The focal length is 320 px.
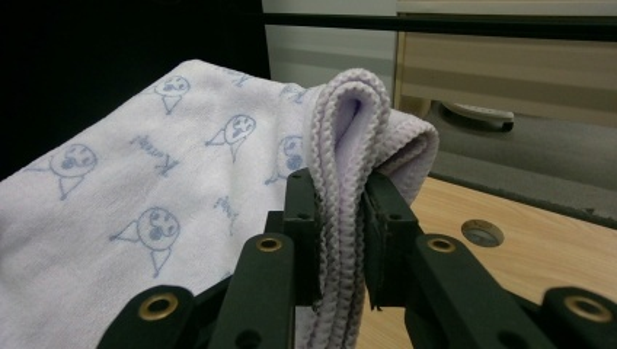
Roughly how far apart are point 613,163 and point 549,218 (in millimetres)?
1445

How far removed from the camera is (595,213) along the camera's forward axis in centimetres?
119.5

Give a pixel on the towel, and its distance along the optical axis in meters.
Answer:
(349,137), 0.095 meters

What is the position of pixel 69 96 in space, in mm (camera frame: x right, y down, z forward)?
(-687, -223, 903)

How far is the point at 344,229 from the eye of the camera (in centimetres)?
9.1

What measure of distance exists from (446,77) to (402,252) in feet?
4.66

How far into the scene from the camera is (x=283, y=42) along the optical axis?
155.3 cm

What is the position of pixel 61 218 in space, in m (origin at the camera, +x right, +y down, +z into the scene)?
(-0.101, 0.018, 0.128)

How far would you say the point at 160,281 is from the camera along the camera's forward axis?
0.11 m

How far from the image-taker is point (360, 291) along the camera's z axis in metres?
0.09

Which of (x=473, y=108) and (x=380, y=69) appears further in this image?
(x=473, y=108)

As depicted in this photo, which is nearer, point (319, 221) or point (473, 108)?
point (319, 221)

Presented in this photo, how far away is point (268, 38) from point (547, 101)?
1.23 metres

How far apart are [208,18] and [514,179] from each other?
1.44 m

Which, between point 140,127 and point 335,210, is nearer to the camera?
point 335,210

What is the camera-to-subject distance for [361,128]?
0.09m

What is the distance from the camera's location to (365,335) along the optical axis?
0.31 metres

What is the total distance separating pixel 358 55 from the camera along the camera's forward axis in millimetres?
1428
